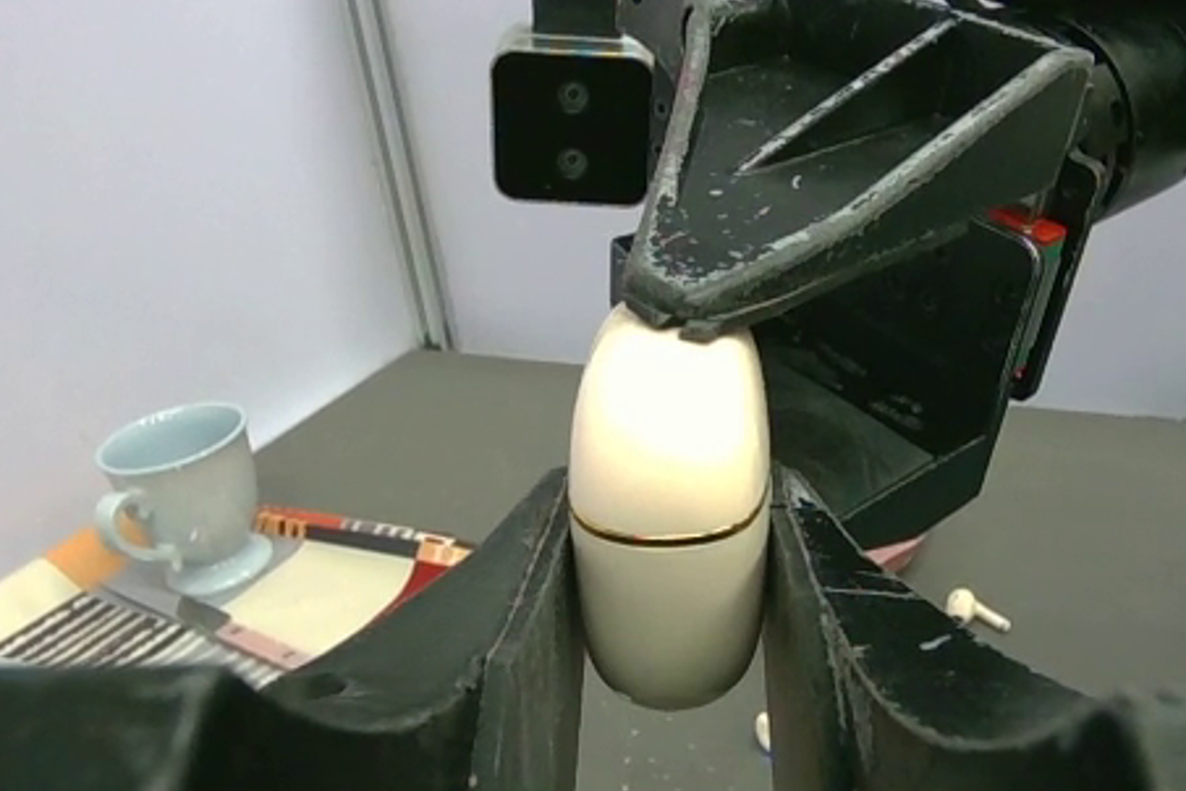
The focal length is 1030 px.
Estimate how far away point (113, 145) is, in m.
0.70
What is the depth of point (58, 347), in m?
0.68
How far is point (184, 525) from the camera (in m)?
0.59
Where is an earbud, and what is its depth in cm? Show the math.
Position in the image: (668, 467)
Edge pixels: (668, 331), (668, 708)
Size in the image = 708 - 331 = 377 px
True size ≈ 4.6 cm
Distance = focal length × true size / size in the image = 1030 × 4.6 / 377 = 12.6 cm
